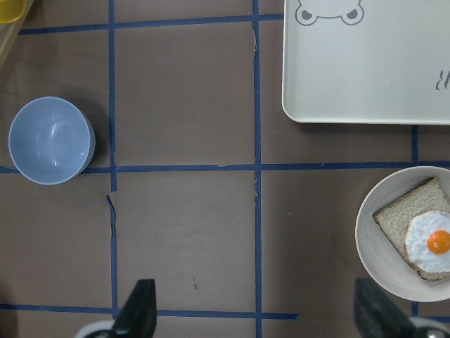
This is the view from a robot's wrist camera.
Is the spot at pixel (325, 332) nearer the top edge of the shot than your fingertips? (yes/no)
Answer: No.
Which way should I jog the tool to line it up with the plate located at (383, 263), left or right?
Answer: Right.
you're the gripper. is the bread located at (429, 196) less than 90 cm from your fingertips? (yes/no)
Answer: Yes.
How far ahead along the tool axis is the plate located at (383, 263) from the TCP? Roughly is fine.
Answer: Roughly 0.33 m.
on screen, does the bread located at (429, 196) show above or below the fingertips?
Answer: Above.
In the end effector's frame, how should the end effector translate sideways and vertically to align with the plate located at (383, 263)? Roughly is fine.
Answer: Right by 0.23 m, then down by 0.12 m.
